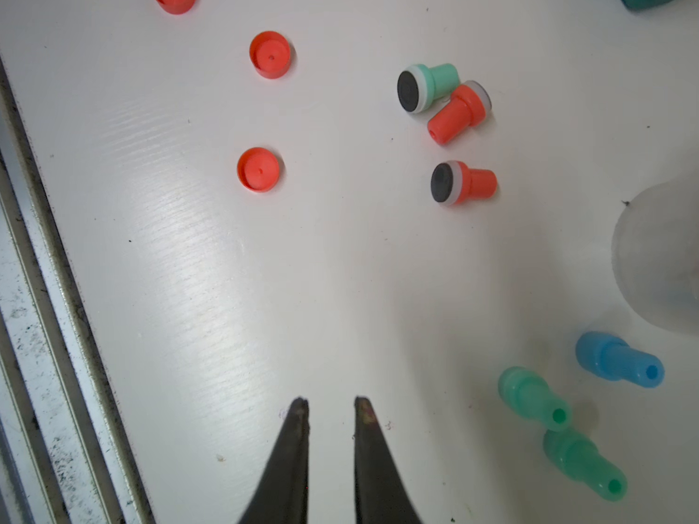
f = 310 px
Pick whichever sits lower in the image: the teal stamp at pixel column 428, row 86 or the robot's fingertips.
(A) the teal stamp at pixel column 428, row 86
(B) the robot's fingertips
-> B
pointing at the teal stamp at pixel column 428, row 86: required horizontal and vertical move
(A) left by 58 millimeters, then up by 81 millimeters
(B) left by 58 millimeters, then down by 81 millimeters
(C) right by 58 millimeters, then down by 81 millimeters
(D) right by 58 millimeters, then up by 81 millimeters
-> D
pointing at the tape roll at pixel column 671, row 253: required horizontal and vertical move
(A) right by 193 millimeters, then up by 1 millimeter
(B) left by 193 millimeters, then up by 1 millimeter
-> A
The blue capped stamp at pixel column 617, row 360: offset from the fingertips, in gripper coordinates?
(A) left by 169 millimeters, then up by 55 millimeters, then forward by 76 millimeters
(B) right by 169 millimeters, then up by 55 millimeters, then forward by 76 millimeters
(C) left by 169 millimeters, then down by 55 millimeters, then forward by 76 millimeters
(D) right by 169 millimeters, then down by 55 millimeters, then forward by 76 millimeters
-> D
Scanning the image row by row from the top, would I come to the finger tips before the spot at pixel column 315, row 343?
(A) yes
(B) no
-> B
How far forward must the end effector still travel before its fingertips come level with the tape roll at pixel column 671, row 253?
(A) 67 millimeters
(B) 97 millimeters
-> B
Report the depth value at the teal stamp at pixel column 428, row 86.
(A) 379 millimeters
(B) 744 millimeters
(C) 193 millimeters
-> C
